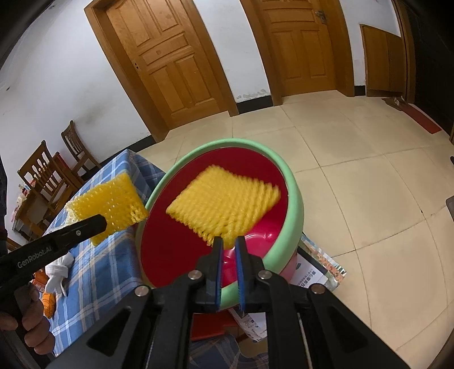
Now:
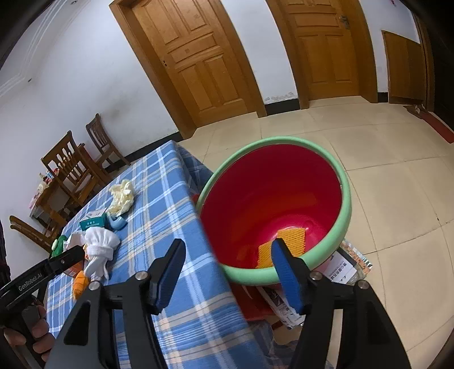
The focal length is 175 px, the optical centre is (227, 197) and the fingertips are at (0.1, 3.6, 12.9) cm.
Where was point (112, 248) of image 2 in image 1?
[66, 266]
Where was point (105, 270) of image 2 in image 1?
[62, 288]
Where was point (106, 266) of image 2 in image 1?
[63, 284]
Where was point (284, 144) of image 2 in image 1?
[230, 147]
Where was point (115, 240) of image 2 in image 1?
[69, 259]
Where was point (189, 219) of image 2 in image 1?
[122, 239]
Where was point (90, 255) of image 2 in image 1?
[48, 274]
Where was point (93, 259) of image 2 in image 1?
[50, 277]
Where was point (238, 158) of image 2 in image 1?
[182, 165]
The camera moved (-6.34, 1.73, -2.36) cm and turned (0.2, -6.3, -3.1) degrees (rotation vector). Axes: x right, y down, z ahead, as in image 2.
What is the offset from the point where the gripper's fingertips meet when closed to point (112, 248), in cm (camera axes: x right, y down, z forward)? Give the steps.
In image 1: (66, 266)
Lens distortion: too large to triangulate
Depth by eye ≈ 22.2 cm
Right of the camera ≈ -18.0 cm
Down from the camera ≈ 8.0 cm
From the fingertips = (right, down, depth) − fingertips = (-18.0, 8.0, 22.2) − (0.1, 3.6, 12.9) = (-18.1, 4.4, 9.3) cm
Would closing now pinch that exact spot? no
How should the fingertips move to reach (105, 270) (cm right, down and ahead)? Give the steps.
In image 1: (62, 288)
Lens distortion: too large to triangulate
Depth by eye ≈ 19.9 cm
Right of the camera ≈ -18.4 cm
Down from the camera ≈ 11.2 cm
From the fingertips = (right, down, depth) − fingertips = (-18.4, 11.2, 19.9) − (0.1, 3.6, 12.9) = (-18.5, 7.6, 7.0) cm
Would closing now pinch that exact spot? no
